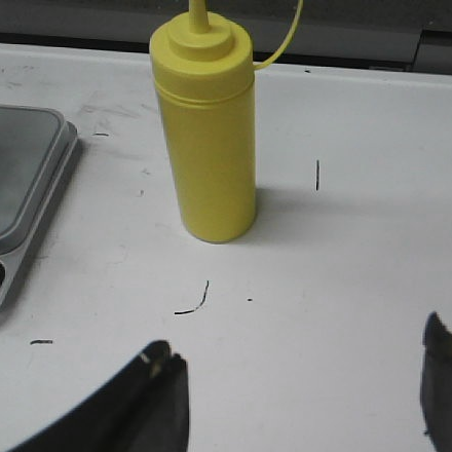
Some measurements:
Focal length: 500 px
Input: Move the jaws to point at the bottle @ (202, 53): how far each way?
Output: left by 55mm, then up by 66mm
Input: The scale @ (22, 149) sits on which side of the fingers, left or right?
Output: left
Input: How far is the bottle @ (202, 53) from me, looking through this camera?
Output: roughly 286mm
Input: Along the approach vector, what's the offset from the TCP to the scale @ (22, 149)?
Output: roughly 311mm
